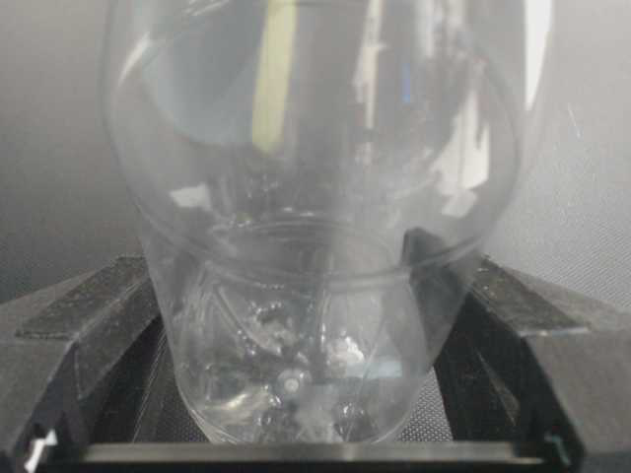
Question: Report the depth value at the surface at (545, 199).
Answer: I'd estimate 15.8 centimeters.

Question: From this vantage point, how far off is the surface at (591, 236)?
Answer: Looks like 15.2 centimeters.

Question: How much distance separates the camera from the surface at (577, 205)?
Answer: The surface at (577, 205) sits about 15.6 centimeters away.

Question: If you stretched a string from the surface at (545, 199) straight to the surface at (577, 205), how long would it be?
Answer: Around 0.8 centimeters, point to point.

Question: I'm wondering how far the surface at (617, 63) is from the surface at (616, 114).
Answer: approx 2.1 centimeters

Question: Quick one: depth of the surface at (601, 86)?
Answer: Approximately 17.9 centimeters.

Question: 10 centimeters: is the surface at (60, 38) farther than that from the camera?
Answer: Yes.

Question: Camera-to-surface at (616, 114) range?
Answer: The camera is 17.3 centimeters from the surface at (616, 114).

